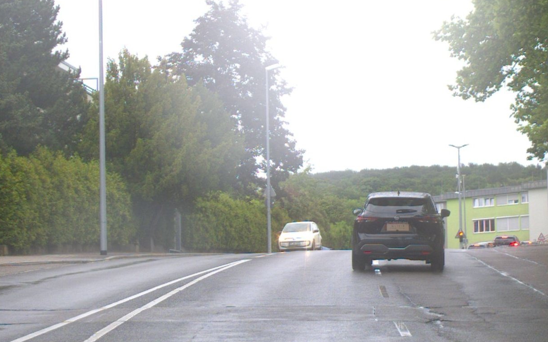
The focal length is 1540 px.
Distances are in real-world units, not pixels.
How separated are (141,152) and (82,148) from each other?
367 centimetres

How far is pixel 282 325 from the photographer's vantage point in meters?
17.6

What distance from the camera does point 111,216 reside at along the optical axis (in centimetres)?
5654

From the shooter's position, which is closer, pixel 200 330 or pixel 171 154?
pixel 200 330

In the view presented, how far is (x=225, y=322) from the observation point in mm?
18578

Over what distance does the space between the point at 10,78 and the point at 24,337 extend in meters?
32.9

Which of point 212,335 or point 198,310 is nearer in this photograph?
point 212,335

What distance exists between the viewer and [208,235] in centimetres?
7351

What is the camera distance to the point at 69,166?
1994 inches

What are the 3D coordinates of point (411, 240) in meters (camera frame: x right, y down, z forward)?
(2.65, 1.35, 29.69)

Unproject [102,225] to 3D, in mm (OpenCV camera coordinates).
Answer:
(-6139, 1930, 54979)

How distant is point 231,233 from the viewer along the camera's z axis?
7854 cm

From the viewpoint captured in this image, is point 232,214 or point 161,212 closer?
point 161,212

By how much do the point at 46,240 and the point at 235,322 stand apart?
29.5m

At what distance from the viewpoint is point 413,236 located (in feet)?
97.5

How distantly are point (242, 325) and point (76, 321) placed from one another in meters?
2.15

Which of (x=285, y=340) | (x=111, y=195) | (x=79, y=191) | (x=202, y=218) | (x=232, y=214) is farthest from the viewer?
(x=232, y=214)

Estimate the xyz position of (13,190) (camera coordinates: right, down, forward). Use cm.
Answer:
(-752, 55, 4433)

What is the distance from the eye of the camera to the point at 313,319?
18.4 metres

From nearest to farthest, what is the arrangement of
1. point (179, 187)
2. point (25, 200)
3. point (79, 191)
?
point (25, 200)
point (79, 191)
point (179, 187)

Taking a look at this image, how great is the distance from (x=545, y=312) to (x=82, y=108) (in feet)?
137

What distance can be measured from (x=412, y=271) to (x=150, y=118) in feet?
113

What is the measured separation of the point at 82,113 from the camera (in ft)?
203
